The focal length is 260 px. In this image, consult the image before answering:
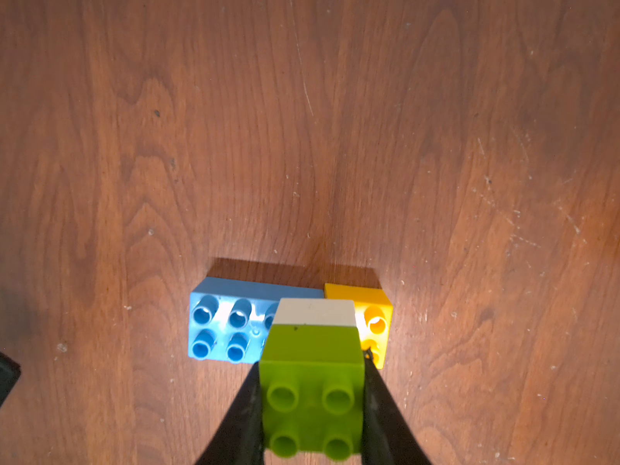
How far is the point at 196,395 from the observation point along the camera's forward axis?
5.97 inches

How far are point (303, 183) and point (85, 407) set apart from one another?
0.556 ft

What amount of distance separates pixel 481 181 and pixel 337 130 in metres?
0.078

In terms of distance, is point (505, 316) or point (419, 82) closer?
point (419, 82)

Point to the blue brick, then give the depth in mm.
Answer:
(230, 322), 120 mm

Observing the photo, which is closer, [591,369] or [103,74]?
[103,74]

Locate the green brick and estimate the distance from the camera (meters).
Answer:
(313, 386), 0.067 meters

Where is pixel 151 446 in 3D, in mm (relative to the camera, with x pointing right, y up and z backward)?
(-93, -117, -157)

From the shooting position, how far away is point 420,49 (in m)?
0.120

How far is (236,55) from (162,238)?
90mm

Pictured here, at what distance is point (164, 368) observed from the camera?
0.148m

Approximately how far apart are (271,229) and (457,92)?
0.111 metres

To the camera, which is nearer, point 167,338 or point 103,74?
point 103,74

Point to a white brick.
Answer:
[317,312]

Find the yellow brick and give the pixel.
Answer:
[377,318]

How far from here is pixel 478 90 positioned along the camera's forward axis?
12.3 centimetres

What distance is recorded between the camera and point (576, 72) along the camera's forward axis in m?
0.122

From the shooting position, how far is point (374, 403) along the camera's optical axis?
6.0 cm

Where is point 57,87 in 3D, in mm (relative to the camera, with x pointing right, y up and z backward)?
(-115, 62, -123)

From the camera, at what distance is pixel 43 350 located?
14.6cm

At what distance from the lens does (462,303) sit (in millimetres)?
143
